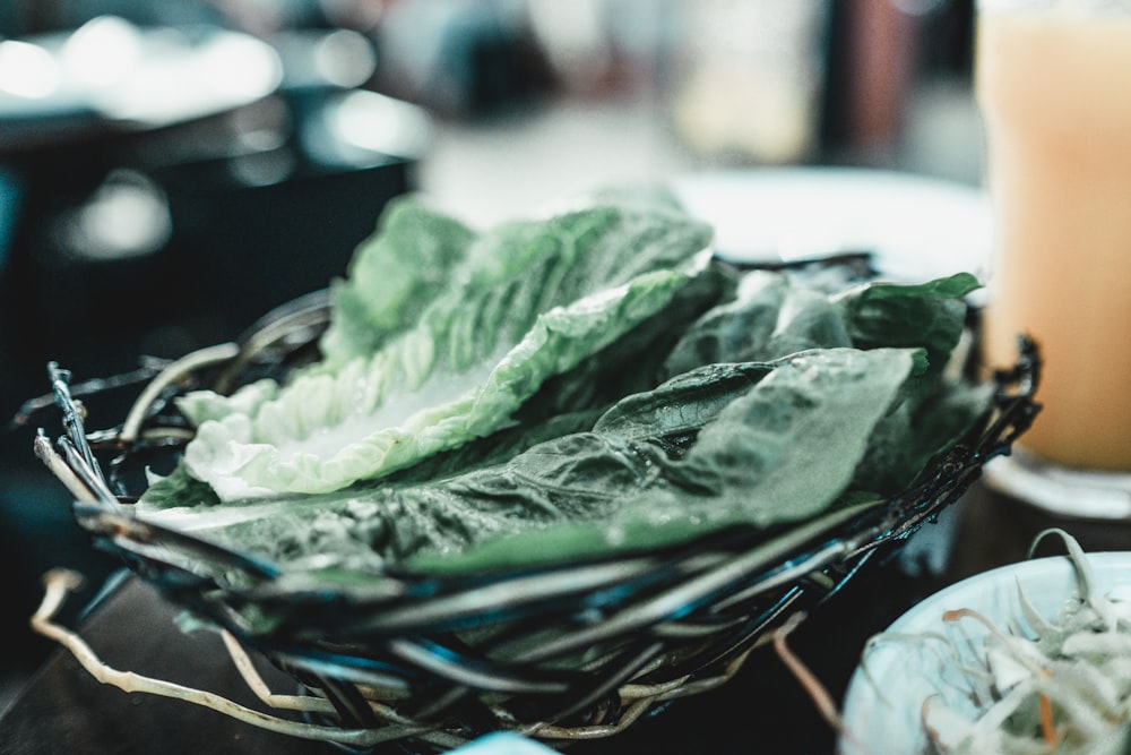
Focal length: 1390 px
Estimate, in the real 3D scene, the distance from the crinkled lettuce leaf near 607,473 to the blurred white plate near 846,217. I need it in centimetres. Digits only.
29.7

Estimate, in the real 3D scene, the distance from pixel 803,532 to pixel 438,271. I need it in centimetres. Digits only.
17.6

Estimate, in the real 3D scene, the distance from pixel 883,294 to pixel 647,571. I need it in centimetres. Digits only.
11.8

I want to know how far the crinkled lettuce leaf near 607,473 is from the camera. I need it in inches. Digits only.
12.4

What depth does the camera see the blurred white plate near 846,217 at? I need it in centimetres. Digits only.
57.7

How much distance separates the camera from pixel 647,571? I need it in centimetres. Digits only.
27.3

